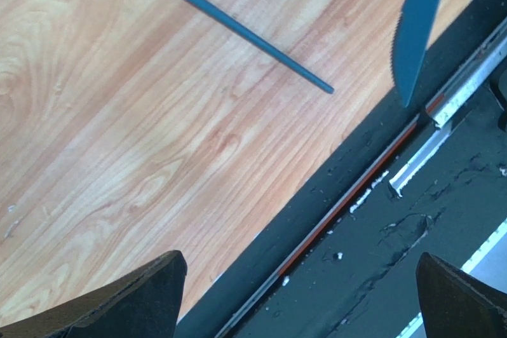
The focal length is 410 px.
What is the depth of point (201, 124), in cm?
25.0
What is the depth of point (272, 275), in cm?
30.9
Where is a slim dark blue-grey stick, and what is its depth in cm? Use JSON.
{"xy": [193, 2], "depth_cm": 22.5}
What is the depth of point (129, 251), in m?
0.262
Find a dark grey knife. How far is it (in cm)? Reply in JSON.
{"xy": [422, 2], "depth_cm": 15.9}
